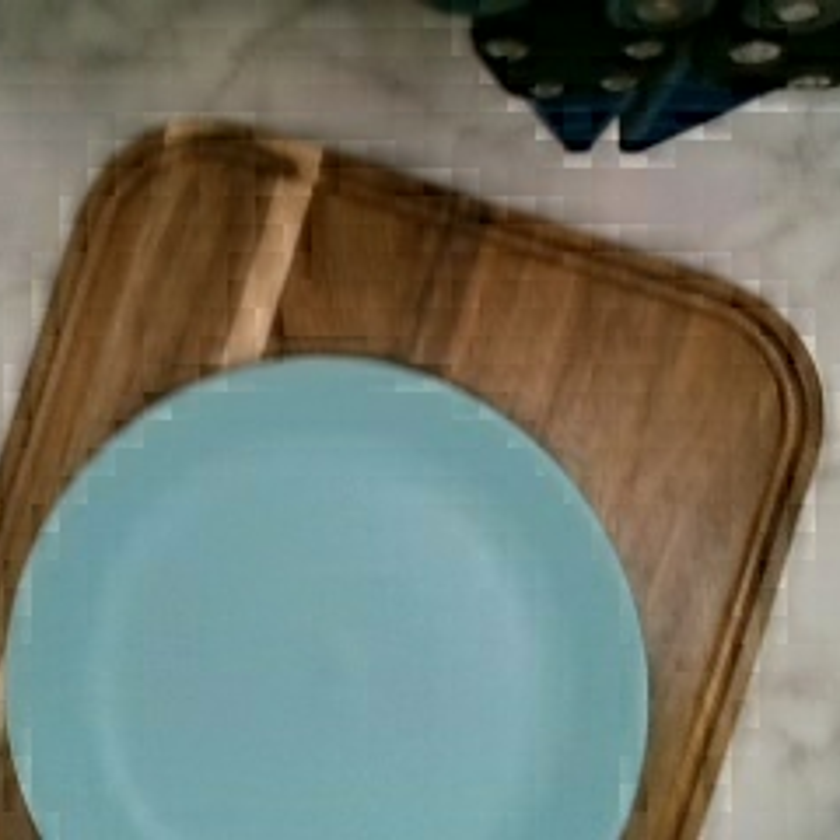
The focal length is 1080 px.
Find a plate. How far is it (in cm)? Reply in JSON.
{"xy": [327, 656], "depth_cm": 44.2}
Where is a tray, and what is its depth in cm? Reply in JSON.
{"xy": [260, 250], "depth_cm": 44.7}
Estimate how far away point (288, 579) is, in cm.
44.2
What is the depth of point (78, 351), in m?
0.452
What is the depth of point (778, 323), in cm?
43.0
